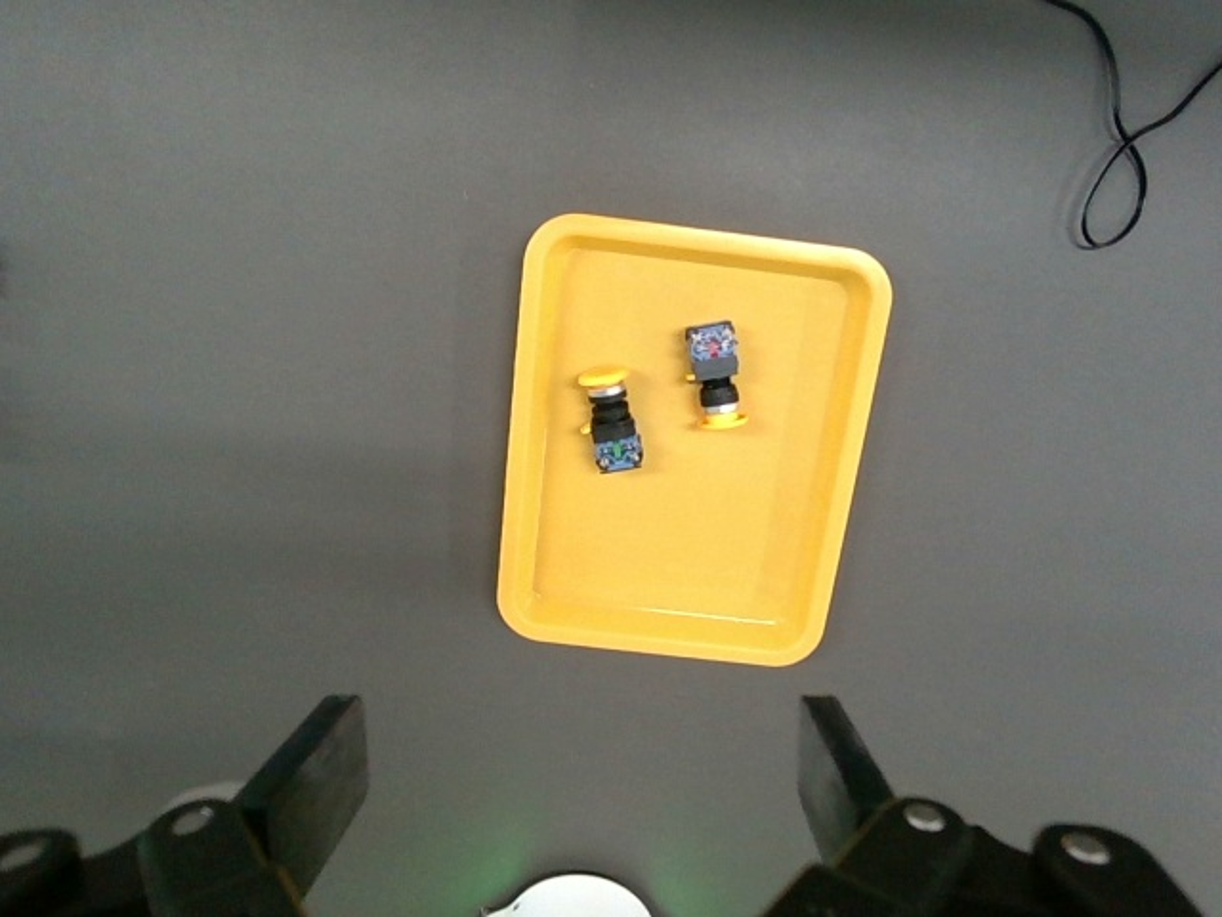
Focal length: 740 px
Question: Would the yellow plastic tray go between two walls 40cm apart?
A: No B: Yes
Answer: B

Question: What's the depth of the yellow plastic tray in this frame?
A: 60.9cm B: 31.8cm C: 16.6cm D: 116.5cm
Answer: A

